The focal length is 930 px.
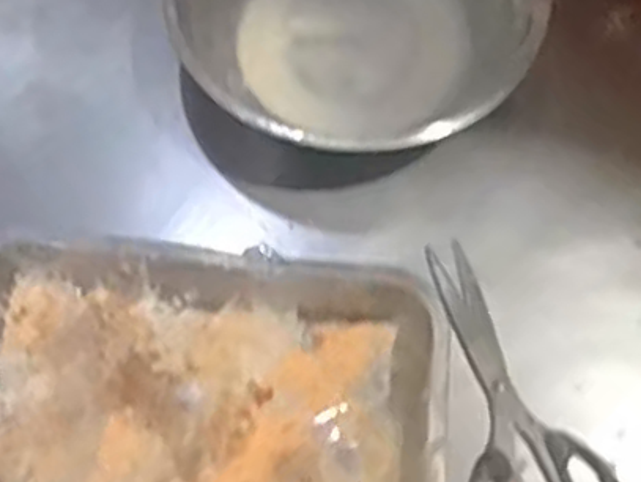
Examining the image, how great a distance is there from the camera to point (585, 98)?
2.331 ft

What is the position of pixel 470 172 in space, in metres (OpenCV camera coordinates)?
(0.104, -0.049, 0.658)

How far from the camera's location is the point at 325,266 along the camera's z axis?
1.938 ft

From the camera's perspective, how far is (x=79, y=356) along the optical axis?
596 mm

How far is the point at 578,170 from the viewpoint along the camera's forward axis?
2.233ft

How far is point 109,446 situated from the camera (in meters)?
0.578

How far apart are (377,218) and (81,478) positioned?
0.251 m

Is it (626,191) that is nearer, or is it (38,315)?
(38,315)

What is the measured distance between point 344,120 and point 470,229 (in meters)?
0.114

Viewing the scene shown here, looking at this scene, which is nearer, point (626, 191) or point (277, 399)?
point (277, 399)

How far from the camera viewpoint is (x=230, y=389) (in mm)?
593

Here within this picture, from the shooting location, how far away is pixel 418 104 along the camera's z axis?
658 millimetres

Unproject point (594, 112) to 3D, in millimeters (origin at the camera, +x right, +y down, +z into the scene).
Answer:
(205, -97, 711)

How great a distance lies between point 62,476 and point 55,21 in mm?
341

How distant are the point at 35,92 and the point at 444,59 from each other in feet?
0.994

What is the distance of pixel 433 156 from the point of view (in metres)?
0.660

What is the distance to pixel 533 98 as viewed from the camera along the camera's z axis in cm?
70.4

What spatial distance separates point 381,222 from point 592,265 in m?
0.144

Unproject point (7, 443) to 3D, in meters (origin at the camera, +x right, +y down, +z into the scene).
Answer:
(-0.193, 0.124, 0.576)

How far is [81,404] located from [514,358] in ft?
0.902

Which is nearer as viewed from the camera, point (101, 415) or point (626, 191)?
point (101, 415)
